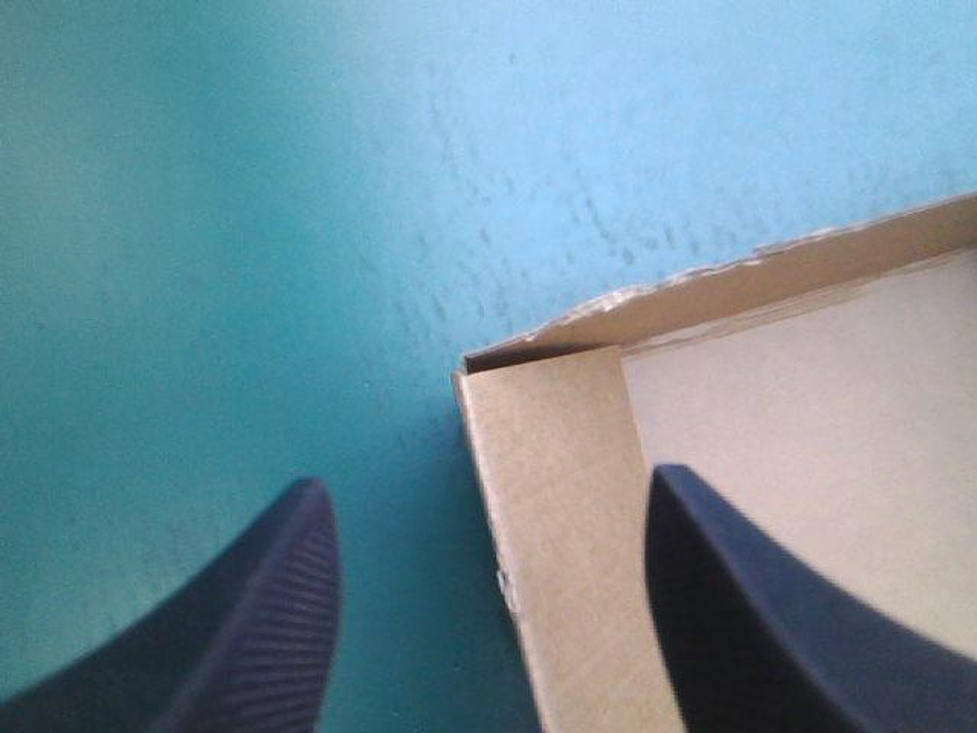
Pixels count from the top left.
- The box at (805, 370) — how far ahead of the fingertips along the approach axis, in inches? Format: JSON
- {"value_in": 7.1}
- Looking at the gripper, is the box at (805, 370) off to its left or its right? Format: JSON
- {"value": "right"}
